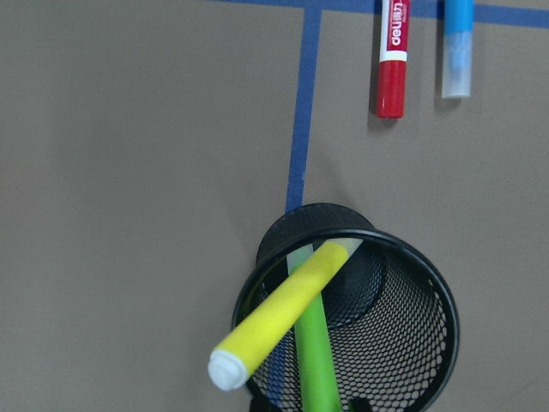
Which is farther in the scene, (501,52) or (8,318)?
(8,318)

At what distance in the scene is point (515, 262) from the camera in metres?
0.248

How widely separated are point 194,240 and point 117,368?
10.3cm

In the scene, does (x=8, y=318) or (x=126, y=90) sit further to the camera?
(x=8, y=318)

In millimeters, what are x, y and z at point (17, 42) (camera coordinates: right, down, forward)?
(-156, -99, 239)

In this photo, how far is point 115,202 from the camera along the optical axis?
0.250m

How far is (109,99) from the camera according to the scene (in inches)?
9.52

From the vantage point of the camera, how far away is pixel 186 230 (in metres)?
0.251

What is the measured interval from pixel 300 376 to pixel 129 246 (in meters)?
0.140

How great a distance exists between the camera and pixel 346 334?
24.1cm

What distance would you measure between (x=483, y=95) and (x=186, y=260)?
8.19 inches

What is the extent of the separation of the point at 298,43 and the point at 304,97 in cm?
3.1

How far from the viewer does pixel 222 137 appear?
24.3cm

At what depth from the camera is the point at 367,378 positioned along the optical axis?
19.5 centimetres

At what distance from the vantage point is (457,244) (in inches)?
9.75

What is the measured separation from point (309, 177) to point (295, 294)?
0.096 m

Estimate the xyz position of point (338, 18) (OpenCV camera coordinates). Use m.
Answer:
(0.038, -0.110, 0.233)

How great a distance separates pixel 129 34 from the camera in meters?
0.237

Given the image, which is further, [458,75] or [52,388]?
[52,388]

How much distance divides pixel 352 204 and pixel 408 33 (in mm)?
106

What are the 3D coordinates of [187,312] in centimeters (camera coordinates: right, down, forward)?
(-5.7, 7.0, 25.8)
